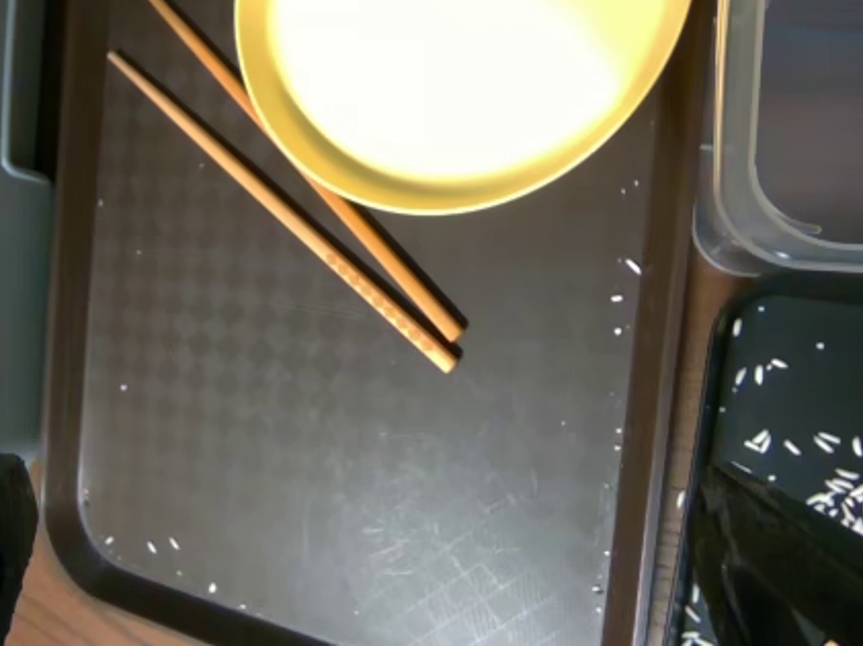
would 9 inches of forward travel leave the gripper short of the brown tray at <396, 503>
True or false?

false

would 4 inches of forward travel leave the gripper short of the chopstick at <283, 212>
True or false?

true

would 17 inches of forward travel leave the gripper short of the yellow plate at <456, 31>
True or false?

false

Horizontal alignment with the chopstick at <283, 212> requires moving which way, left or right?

left

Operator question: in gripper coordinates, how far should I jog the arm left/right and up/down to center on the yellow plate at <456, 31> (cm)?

4.2 centimeters right; 4.8 centimeters up

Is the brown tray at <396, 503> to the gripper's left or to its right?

right

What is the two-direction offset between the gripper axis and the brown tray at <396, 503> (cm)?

1.8 centimeters right; 14.1 centimeters down

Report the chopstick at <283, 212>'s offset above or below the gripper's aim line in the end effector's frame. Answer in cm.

3.1 centimeters down

